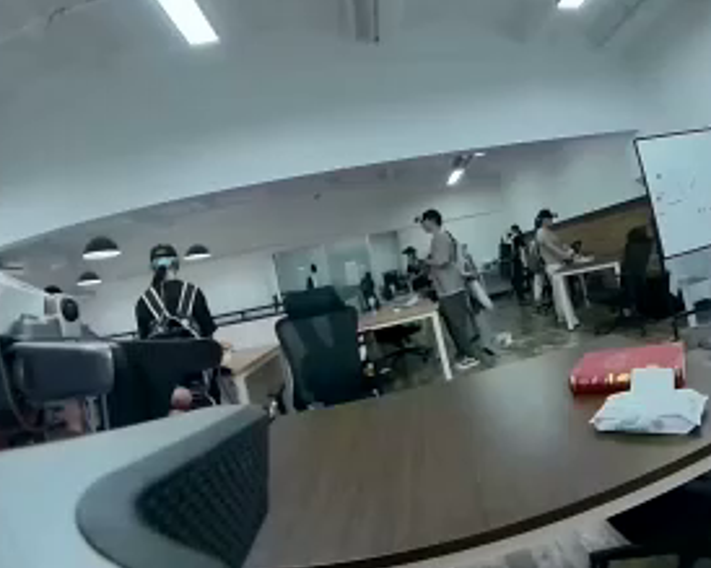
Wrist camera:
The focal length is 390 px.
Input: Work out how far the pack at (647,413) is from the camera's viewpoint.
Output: 0.57 m.
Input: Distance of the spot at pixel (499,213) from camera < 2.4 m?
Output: No.
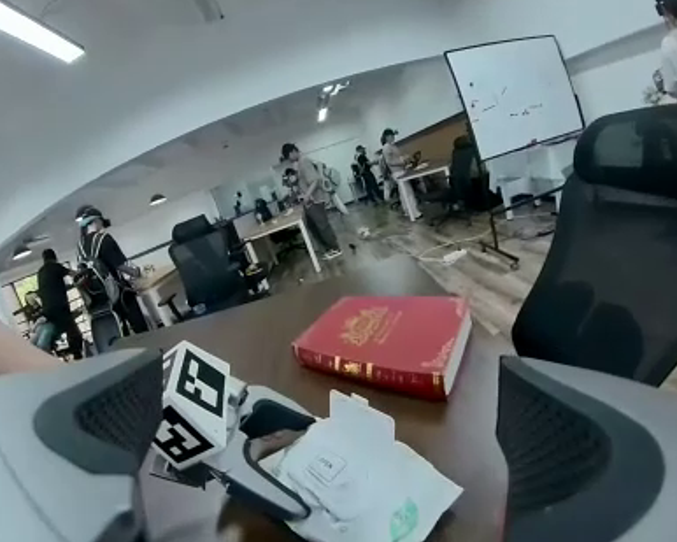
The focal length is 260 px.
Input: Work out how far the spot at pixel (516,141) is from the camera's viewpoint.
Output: 1.78 m.
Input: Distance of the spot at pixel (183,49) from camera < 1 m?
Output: No.
